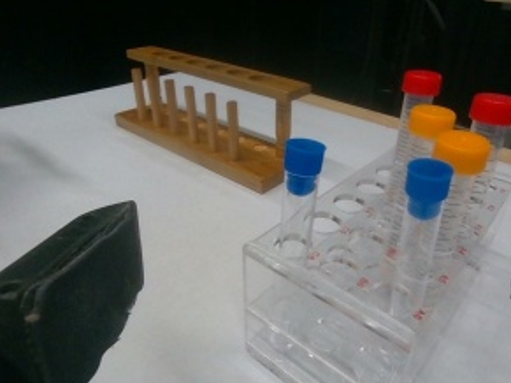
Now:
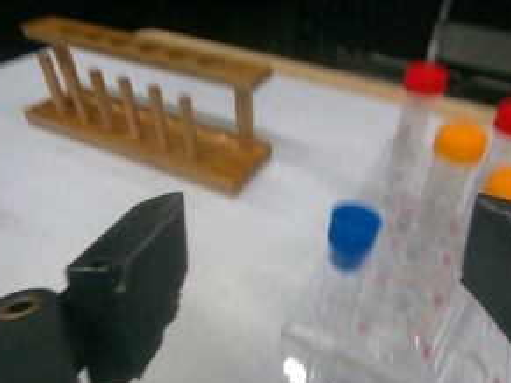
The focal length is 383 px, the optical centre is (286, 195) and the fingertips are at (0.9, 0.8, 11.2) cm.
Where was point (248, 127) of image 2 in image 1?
[285, 136]
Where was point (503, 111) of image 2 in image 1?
[476, 101]
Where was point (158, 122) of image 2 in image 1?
[211, 128]
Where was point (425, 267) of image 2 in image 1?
[392, 230]
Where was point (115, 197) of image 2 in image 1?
[166, 181]
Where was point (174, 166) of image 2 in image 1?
[218, 164]
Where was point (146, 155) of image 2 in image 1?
[198, 154]
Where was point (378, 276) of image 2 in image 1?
[344, 227]
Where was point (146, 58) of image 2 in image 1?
[210, 73]
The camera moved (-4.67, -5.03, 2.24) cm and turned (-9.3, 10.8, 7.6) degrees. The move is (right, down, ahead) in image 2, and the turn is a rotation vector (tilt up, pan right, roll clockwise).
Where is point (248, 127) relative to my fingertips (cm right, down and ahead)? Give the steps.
Same point in image 1: (285, 136)
Lens distortion: small
With the camera's turn undone = (285, 136) rotated by (9.3, -10.8, -7.6) degrees = (198, 74)
Disparity in y = 74 − 127 = -53 px
Pixels from centre = 74 − 195 = -121 px
Depth = (focal length × move down − pixels from centre × move ahead) / disparity = (383 × (-5.03) − (-121) × 2.24) / (-53) = (-1926.49 − (-271.04)) / (-53) = -1655.45 / (-53) = 31.2 cm
Right of the camera = (x − centre x) × depth / focal length = (248 − 286) × 31.2 / 383 = -3.1 cm
Down from the camera = (y − centre y) × depth / focal length = (127 − 195) × 31.2 / 383 = -5.5 cm
From the fingertips = (right, down, depth) − fingertips = (-3.1, -5.5, 31.2) − (0.9, 0.8, 11.2) = (-4.0, -6.3, 20.0) cm
Between the fingers? no
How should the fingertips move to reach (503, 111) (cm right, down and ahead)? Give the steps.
Same point in image 1: (476, 101)
Lens distortion: small
With the camera's turn undone = (476, 101) rotated by (9.3, -10.8, -7.6) degrees = (383, 21)
Disparity in x = 383 − 503 = -120 px
Pixels from centre = 383 − 286 = 97 px
Depth = (focal length × move right − pixels from centre × move ahead) / disparity = (383 × (-4.67) − 97 × 2.24) / (-120) = (-1788.61 − 217.28) / (-120) = -2005.89 / (-120) = 16.7 cm
Right of the camera = (x − centre x) × depth / focal length = (503 − 286) × 16.7 / 383 = 9.5 cm
Down from the camera = (y − centre y) × depth / focal length = (111 − 195) × 16.7 / 383 = -3.7 cm
From the fingertips = (right, down, depth) − fingertips = (9.5, -3.7, 16.7) − (0.9, 0.8, 11.2) = (8.6, -4.5, 5.5) cm
Between the fingers? no
